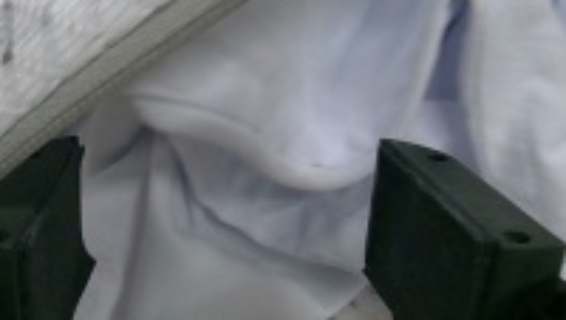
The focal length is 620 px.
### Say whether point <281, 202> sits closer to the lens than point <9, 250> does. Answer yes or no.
no

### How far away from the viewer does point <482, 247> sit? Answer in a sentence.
I'd say 7.5 centimeters.

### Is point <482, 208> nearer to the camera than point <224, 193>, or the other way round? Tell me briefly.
Point <482, 208>, it seems.

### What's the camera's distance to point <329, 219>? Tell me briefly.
Maybe 12.1 centimeters.

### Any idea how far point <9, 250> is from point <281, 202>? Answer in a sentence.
That's roughly 6.0 centimeters.

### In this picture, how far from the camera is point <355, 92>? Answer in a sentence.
I'd say 12.8 centimeters.

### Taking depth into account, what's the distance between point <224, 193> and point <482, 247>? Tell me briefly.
~5.4 centimeters

